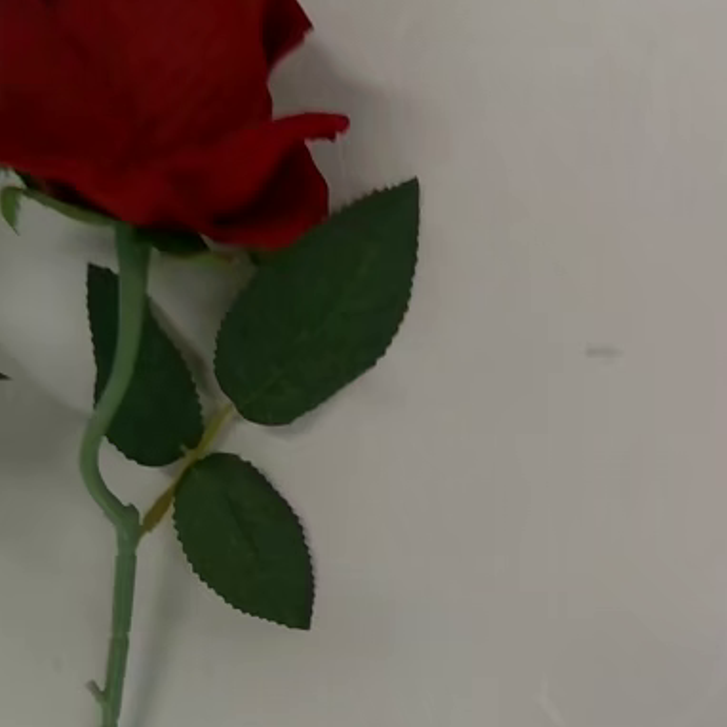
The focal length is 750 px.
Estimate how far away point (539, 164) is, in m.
0.183
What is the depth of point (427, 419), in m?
0.202
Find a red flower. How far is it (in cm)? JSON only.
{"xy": [132, 50], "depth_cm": 12.9}
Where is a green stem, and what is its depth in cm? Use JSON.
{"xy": [132, 257], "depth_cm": 16.8}
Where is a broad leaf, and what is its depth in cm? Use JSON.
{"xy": [332, 305], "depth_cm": 18.6}
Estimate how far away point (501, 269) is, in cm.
19.0
